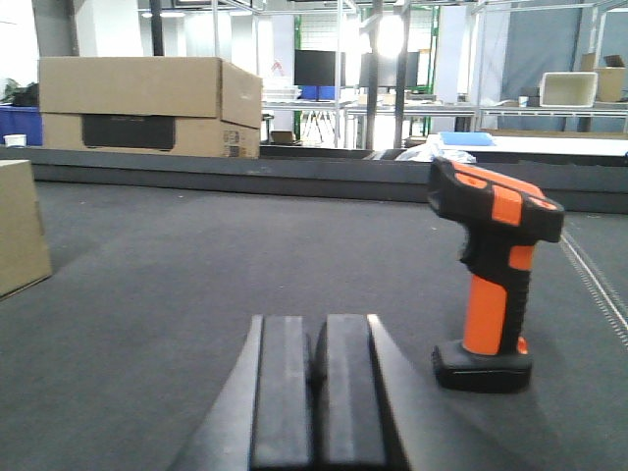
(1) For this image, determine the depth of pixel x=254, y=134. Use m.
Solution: 1.311
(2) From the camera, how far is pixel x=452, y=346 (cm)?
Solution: 41.9
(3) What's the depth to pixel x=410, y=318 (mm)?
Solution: 519
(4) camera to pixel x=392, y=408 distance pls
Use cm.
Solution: 8.3
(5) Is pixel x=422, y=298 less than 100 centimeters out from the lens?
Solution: yes
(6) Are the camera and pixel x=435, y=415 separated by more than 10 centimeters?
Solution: no
